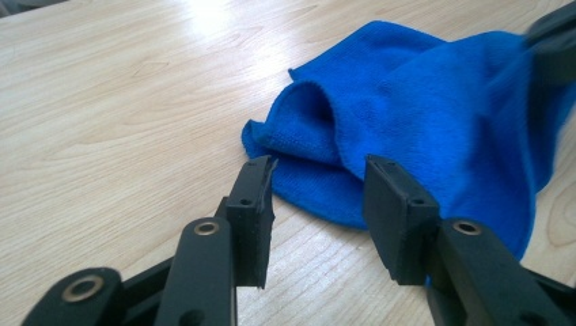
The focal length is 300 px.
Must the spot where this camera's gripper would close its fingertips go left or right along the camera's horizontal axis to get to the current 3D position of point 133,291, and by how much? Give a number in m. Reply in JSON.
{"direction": "left", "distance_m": 0.042}

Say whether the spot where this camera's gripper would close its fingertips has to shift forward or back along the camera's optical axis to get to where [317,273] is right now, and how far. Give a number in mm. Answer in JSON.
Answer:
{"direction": "forward", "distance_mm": 33}

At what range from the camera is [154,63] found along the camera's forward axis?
0.842 feet

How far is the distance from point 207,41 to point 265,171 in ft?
0.76

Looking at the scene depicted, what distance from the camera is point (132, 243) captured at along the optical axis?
0.16 meters

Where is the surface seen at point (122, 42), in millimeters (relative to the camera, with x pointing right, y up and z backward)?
(-157, 114, -277)

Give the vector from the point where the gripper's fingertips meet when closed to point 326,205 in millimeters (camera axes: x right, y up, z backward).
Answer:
(12, -16, -50)

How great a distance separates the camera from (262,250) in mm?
77

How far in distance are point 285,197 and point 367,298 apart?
0.217ft

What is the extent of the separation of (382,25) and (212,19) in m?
0.17

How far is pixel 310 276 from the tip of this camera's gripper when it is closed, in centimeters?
5.8

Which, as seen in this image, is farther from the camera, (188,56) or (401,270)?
(188,56)

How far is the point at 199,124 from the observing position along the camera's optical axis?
0.690ft

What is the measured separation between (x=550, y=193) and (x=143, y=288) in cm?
21.5

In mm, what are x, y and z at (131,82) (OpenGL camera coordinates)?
(-129, 66, -240)

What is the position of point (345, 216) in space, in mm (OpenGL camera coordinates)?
(31, -29, -159)

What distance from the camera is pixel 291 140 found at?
6.48 inches

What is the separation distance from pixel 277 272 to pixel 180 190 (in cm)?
7.7

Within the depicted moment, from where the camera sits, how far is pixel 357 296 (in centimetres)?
14.0

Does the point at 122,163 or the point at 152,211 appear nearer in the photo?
the point at 152,211

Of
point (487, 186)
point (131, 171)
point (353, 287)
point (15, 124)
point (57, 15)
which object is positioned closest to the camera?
point (353, 287)

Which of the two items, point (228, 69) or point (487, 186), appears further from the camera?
point (228, 69)

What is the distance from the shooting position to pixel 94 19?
12.03 inches

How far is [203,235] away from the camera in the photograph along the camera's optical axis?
0.216ft

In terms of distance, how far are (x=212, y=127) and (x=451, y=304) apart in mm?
181

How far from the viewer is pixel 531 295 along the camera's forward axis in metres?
0.05

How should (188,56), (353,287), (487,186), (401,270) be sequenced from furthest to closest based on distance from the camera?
1. (188,56)
2. (487,186)
3. (353,287)
4. (401,270)
